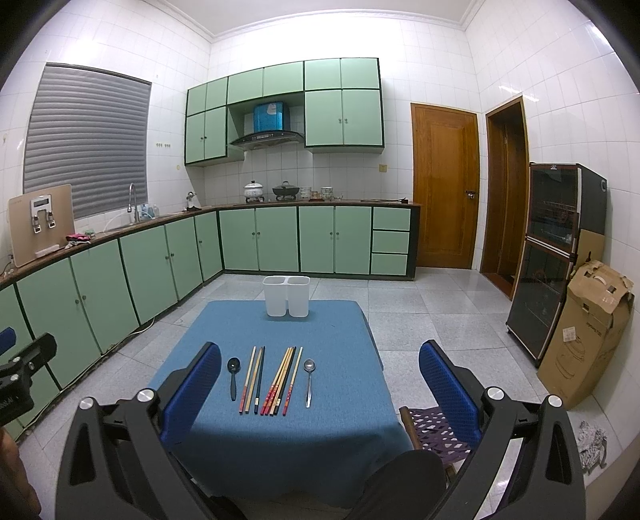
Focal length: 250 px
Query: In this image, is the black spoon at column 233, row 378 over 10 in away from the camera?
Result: yes
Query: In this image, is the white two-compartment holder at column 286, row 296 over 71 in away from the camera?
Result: no
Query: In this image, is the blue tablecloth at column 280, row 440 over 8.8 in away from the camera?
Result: yes
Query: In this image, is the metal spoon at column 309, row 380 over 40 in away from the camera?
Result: no
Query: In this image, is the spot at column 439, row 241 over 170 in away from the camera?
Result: no
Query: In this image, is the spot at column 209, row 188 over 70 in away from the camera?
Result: yes
